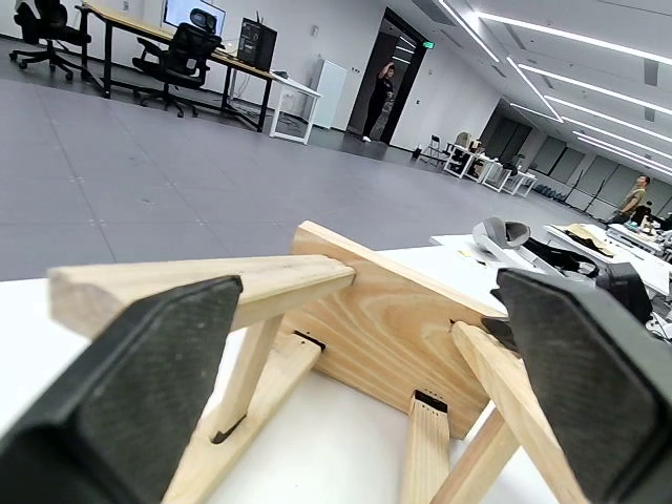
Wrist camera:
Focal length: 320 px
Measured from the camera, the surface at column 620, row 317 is 0.062 m away.
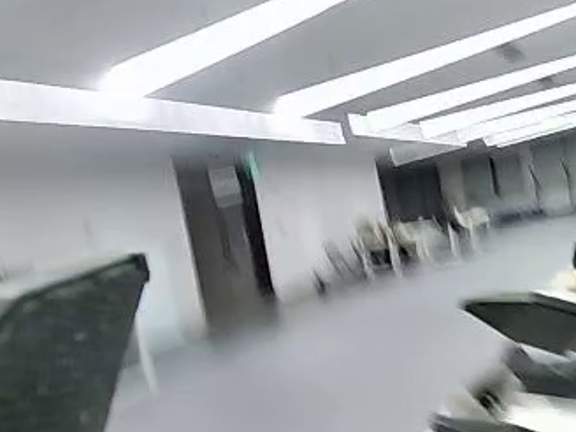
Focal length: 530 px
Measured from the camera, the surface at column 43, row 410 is 0.067 m away.
